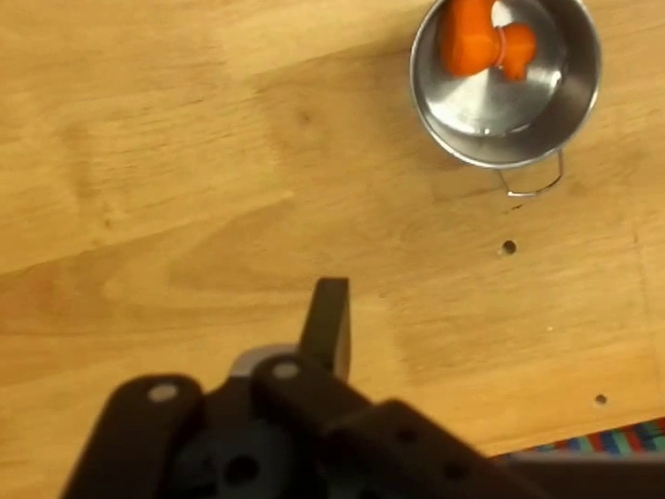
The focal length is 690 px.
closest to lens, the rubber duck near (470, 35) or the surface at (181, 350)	The rubber duck near (470, 35).
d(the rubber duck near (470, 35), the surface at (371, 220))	5 in.
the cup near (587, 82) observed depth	14 in.
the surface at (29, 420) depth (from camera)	20 in.
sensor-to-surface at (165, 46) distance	16 in.
